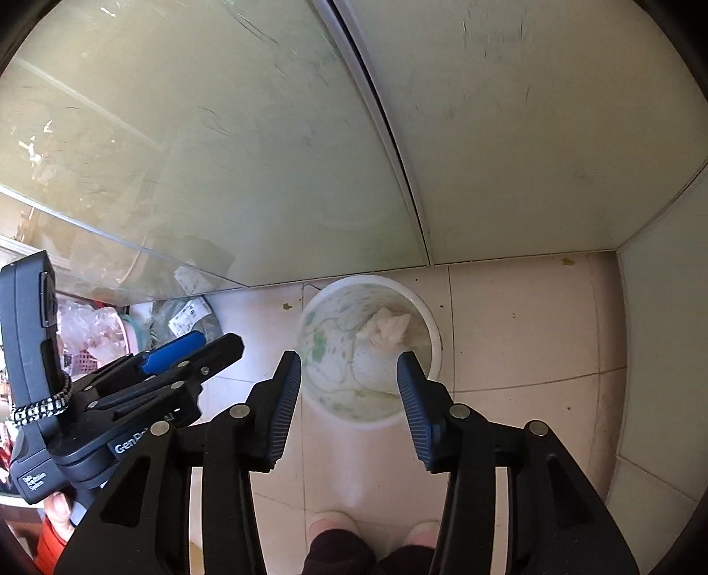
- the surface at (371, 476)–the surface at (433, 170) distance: 482 mm
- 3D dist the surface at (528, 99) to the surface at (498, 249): 209 mm
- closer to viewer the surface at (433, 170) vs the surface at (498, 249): the surface at (433, 170)
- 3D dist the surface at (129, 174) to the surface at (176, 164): 41 mm
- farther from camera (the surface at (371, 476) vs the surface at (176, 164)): the surface at (371, 476)
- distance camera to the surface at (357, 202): 190 mm
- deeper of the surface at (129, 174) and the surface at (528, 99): the surface at (129, 174)
